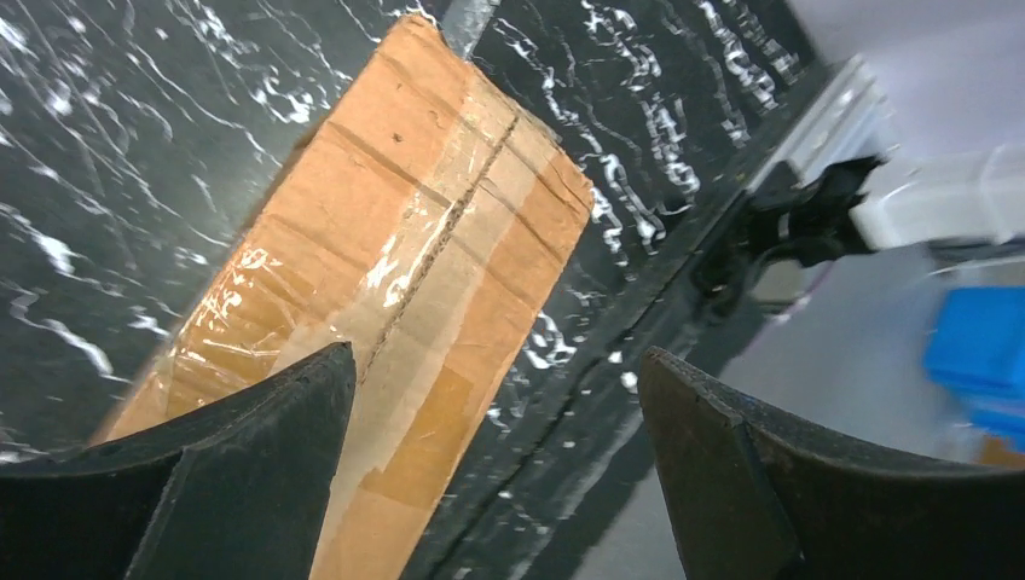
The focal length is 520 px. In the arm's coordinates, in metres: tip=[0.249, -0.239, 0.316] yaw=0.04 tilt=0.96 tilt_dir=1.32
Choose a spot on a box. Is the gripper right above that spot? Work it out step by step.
Box: at (400, 256)
Where the gripper would land: (426, 341)
Error right in the picture: about -0.012 m
Error up in the picture: about 0.036 m
Picture right, in the arm's axes = (cos(yaw), sin(yaw)) = (cos(0.04), sin(0.04)) = (0.999, 0.040)
Picture up, in the arm's axes = (-sin(yaw), cos(yaw)) = (-0.040, 0.999)
Move = error right * picture right + error up * picture up = -0.012 * (0.999, 0.040) + 0.036 * (-0.040, 0.999) = (-0.013, 0.035) m
Target = tip + move = (0.249, -0.239) + (-0.013, 0.035) = (0.236, -0.204) m
Length of the move = sqrt((-0.013)^2 + 0.035^2) = 0.037 m
Lined up (within 0.02 m)? 0.037 >= 0.02, so no
